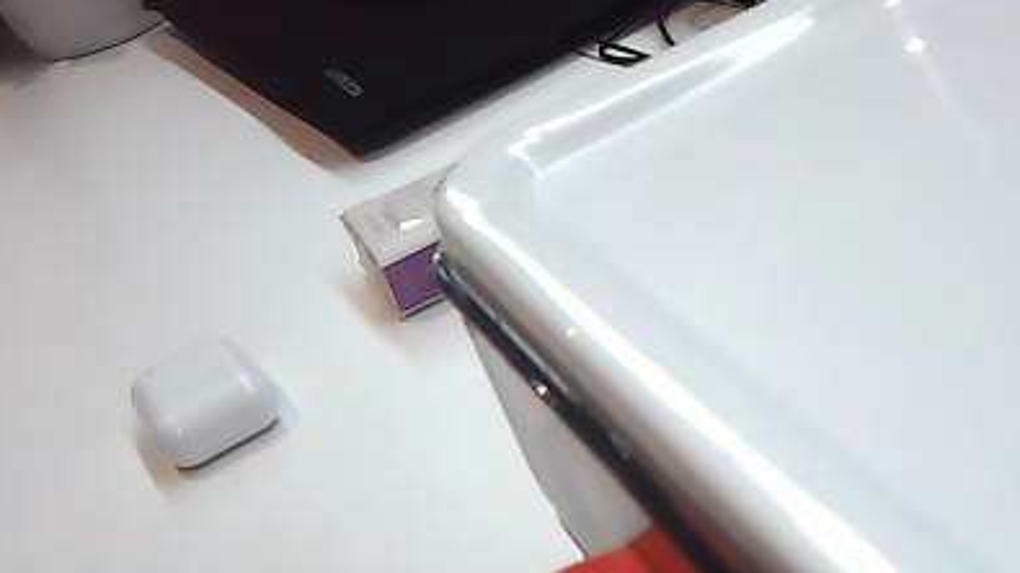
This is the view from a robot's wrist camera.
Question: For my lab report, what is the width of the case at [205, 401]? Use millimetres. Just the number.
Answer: 46

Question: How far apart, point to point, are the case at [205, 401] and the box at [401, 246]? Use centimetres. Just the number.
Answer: 9.1

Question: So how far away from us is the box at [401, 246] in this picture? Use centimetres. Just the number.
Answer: 43.9

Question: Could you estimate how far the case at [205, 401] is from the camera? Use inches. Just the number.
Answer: 15.9

